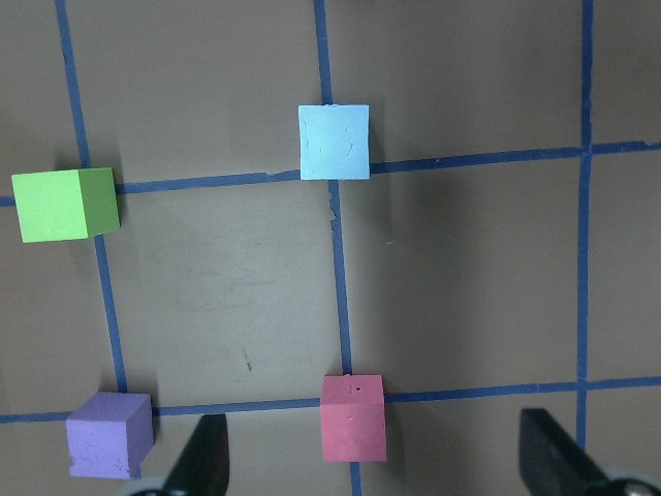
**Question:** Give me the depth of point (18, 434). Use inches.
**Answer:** 20.5 in

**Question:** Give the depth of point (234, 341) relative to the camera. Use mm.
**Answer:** 494 mm

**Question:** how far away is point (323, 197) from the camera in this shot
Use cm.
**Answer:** 46.5 cm

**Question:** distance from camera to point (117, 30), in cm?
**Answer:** 44.3 cm

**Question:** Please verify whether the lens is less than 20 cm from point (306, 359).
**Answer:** No

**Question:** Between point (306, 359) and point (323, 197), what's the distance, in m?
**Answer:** 0.167 m

